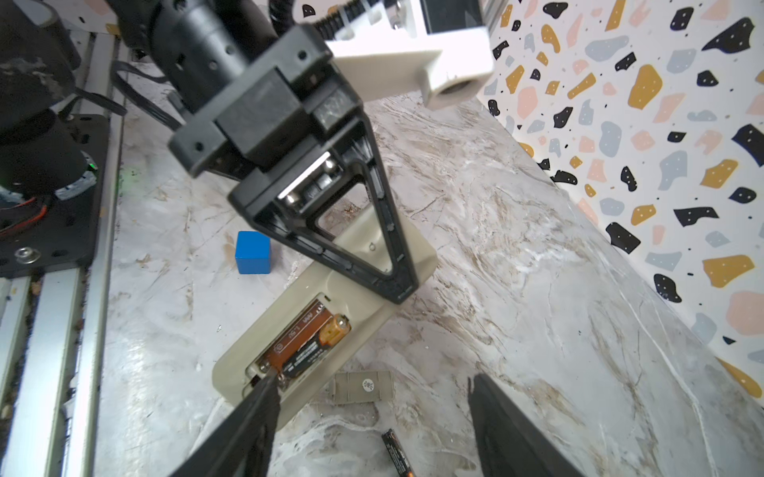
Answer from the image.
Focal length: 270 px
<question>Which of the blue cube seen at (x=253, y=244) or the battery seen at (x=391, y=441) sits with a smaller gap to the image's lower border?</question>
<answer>the battery</answer>
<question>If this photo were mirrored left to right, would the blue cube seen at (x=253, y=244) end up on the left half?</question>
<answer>no</answer>
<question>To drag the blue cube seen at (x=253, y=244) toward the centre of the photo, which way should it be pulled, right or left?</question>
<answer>right</answer>
